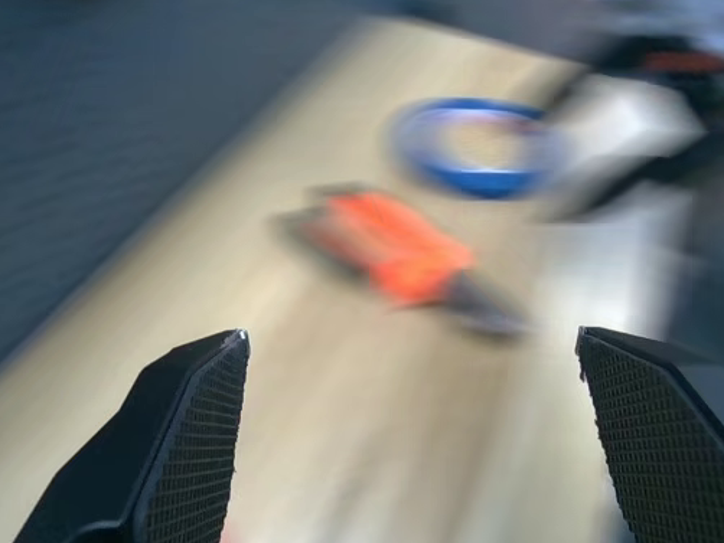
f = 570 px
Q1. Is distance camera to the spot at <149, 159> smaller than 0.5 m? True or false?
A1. True.

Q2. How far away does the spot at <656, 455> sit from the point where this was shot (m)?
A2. 0.076 m.

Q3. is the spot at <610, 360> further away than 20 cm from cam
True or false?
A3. False.

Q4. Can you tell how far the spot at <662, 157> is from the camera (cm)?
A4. 27.9 cm.

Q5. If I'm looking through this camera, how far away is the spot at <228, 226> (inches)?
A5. 14.1 in.

